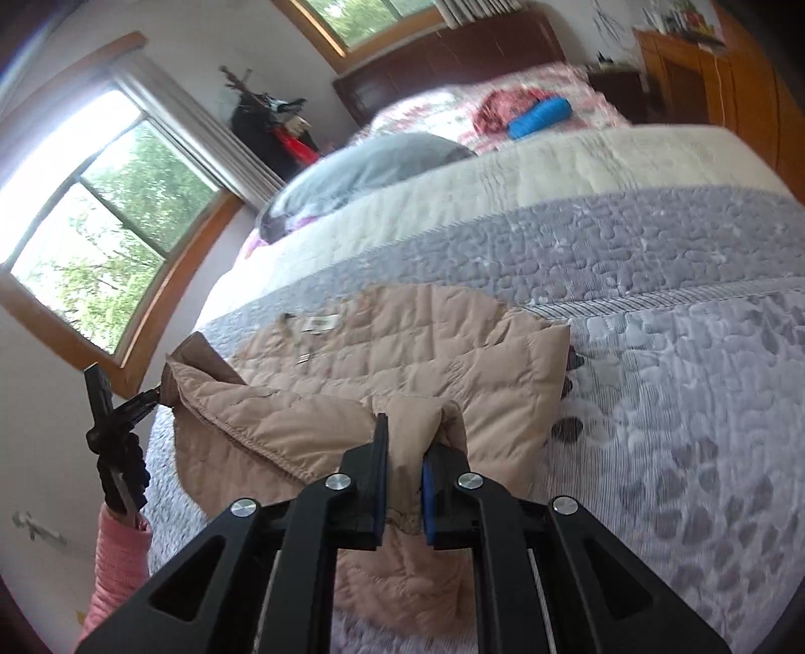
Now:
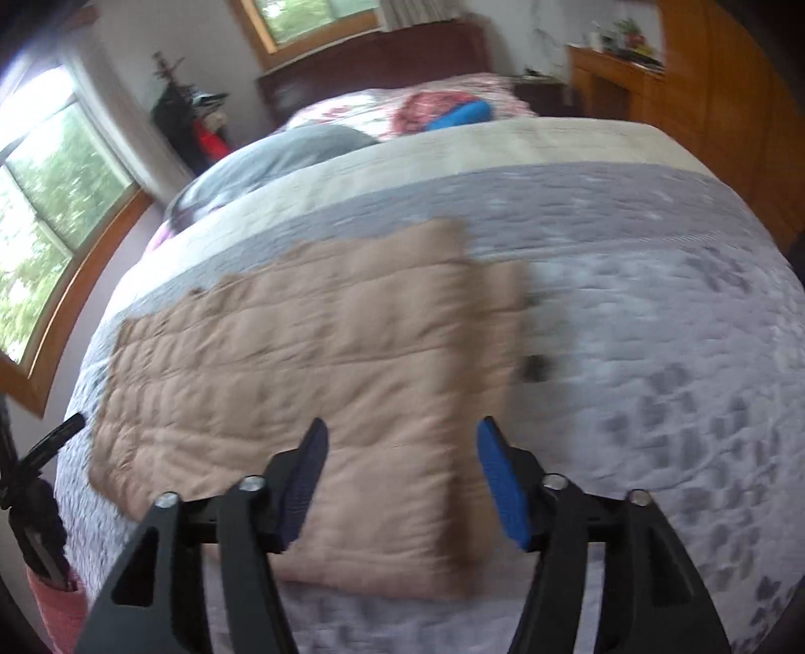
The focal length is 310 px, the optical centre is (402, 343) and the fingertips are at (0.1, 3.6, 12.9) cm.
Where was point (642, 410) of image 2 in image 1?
[661, 482]
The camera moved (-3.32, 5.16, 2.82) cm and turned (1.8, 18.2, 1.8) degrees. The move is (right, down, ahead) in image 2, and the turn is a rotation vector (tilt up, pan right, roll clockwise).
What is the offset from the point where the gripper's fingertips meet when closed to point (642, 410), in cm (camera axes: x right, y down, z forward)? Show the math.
Same point in image 1: (661, 482)
Lens distortion: too large to triangulate
Depth by eye ≈ 16.0 cm
Right of the camera ≈ 16.3 cm
Down from the camera ≈ 4.5 cm
From the fingertips = (right, down, depth) − fingertips = (16.3, 4.5, 16.0) − (0.1, 3.6, 12.9) = (16.2, 0.9, 3.1) cm
Would closing now pinch that exact spot? no
